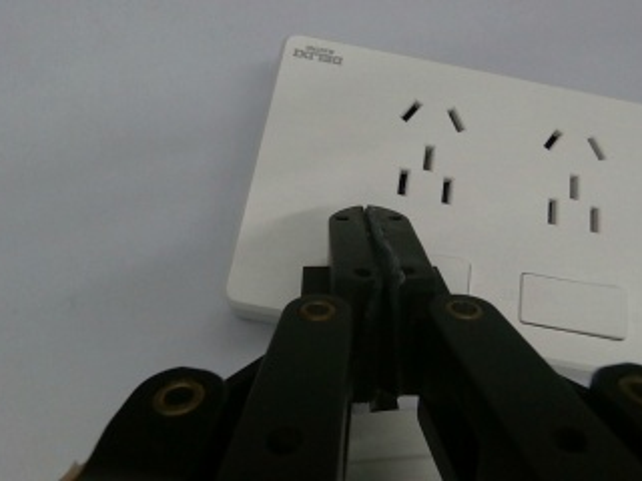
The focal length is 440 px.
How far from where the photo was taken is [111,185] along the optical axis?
14.5cm

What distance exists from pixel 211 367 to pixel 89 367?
0.035 metres

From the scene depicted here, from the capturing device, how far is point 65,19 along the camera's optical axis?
16.1 cm

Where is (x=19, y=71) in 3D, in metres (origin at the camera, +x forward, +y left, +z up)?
(0.154, 0.105, 0.059)

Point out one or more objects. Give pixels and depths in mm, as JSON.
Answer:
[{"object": "power strip", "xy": [534, 191], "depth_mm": 124}]

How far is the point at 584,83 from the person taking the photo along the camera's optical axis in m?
0.165

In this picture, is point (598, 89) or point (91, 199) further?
point (598, 89)

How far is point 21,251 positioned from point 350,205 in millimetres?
104

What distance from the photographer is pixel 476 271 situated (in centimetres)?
11.7

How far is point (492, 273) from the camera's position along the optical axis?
0.117 meters

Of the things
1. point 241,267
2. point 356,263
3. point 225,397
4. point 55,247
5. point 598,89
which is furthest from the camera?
point 598,89

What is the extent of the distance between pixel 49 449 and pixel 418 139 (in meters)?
0.137

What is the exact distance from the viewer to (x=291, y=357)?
0.064 meters

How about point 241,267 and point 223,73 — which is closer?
point 241,267

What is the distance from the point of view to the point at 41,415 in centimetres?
12.5

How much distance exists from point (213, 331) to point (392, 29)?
12.9cm

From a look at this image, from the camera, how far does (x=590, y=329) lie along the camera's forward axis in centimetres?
11.4

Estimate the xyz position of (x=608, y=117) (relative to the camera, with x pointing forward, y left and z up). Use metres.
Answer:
(0.133, -0.090, 0.039)
